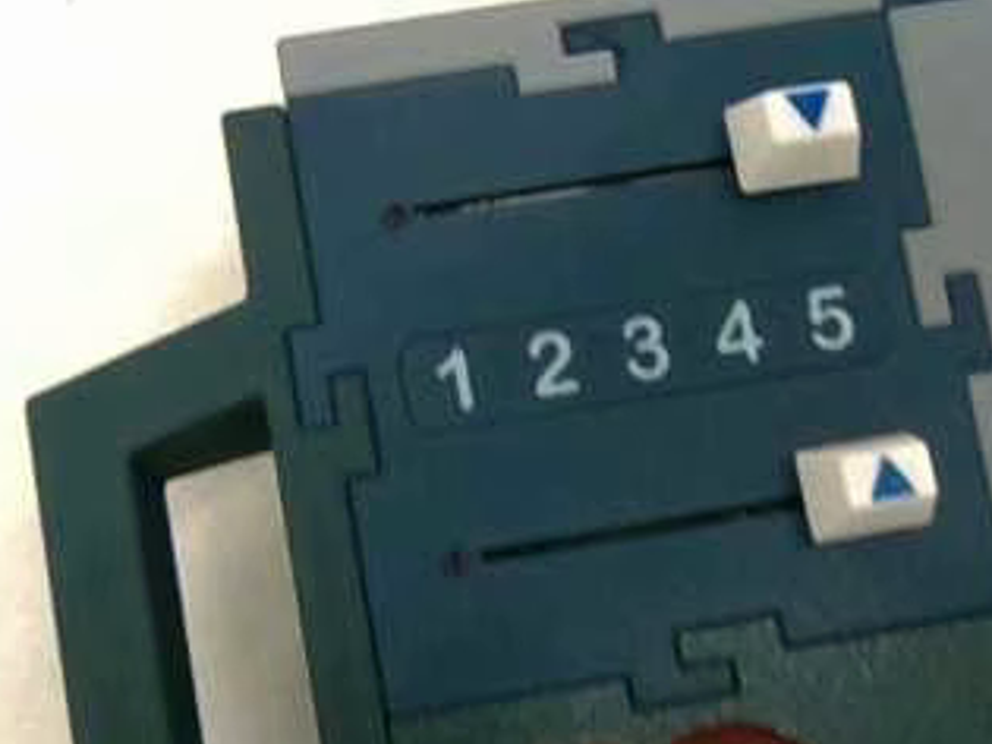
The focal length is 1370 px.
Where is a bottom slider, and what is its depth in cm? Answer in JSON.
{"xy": [870, 487], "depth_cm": 20.6}
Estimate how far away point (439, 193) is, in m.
0.216
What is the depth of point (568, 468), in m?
0.212
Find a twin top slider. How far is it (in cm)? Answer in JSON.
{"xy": [792, 130], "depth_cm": 20.4}
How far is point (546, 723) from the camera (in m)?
0.208
